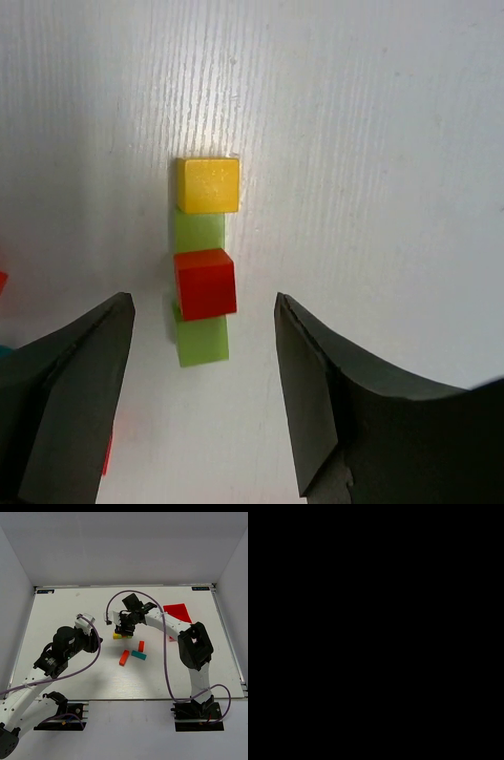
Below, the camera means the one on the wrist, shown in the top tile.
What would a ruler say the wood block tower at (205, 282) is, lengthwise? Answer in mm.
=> About 100 mm
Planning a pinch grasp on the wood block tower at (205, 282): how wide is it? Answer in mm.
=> About 28 mm
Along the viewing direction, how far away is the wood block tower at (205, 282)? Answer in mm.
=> About 182 mm
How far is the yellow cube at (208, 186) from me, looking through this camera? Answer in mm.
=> About 184 mm
